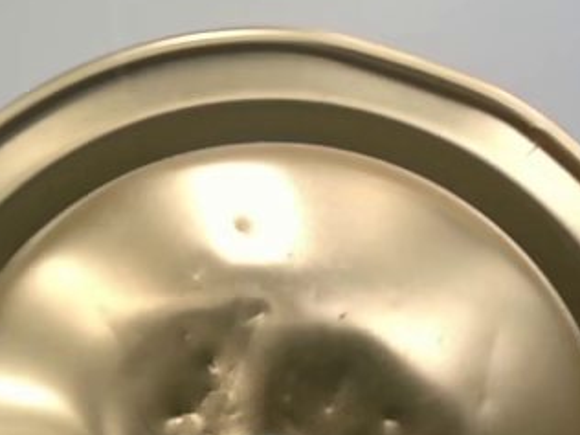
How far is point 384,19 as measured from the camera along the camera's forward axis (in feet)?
1.034

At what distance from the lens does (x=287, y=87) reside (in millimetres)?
194

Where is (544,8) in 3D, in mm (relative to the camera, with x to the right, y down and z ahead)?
(110, -90, 312)

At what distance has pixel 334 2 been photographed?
317 mm

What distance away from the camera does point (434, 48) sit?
311mm

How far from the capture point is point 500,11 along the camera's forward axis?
0.313m

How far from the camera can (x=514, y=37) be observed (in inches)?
12.25

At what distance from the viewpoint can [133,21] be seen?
0.322 m

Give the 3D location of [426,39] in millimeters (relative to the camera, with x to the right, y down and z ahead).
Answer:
(59, -76, 312)

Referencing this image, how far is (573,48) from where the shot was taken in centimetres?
30.9

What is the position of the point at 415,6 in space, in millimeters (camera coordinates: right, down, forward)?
(55, -90, 316)

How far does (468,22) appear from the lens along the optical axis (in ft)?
1.028
